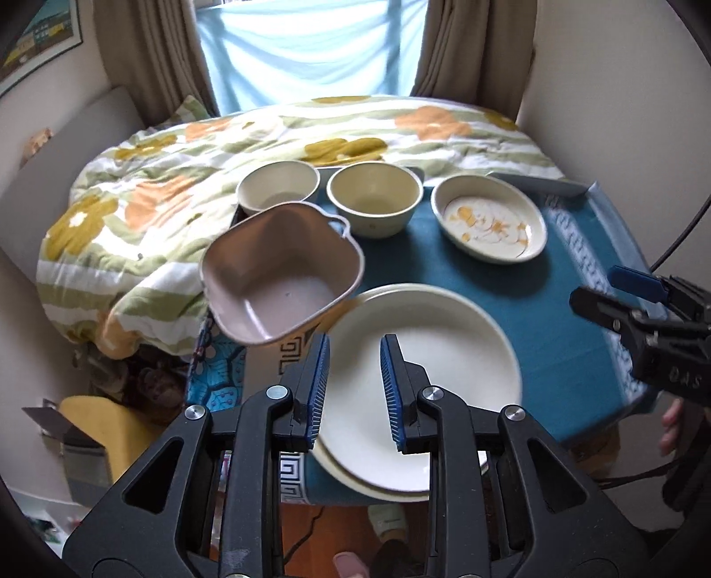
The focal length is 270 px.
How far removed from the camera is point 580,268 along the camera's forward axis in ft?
1.08

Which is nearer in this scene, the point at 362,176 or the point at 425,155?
the point at 362,176

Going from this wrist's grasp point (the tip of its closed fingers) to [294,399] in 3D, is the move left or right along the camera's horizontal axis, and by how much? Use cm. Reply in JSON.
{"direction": "left", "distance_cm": 1.9}

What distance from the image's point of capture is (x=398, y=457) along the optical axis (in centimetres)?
19.3

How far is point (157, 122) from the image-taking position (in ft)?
3.62

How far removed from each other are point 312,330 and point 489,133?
1061 millimetres

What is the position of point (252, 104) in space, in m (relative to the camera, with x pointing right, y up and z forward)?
(-0.596, 0.982, 1.275)

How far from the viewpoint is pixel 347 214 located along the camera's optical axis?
0.30m

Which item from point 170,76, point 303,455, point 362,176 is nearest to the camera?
point 303,455

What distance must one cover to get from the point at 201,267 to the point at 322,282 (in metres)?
0.14

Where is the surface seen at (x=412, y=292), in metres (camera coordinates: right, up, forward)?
(0.054, -0.017, 0.259)

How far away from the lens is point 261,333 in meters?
0.28

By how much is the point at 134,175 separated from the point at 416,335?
3.563 ft

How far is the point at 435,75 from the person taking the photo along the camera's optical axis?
104.9 cm

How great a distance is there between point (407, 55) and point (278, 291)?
57.91 inches

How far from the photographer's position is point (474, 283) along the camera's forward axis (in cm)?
31.8

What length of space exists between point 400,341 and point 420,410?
188 millimetres

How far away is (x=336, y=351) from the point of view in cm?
23.8

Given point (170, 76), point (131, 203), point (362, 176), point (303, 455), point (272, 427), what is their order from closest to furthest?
point (272, 427), point (303, 455), point (362, 176), point (131, 203), point (170, 76)

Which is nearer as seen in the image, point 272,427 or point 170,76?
point 272,427

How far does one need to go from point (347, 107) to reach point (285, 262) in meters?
0.94

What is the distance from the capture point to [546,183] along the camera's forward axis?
1.305ft

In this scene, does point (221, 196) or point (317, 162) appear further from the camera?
point (317, 162)

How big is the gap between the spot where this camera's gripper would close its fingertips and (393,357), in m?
0.04

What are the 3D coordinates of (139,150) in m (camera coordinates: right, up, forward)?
(-0.921, 0.531, 0.801)

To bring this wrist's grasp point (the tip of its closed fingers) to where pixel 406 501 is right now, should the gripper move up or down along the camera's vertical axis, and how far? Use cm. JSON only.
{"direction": "down", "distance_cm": 13.8}

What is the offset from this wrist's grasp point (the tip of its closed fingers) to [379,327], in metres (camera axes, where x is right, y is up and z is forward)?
(0.023, -0.015, 0.128)
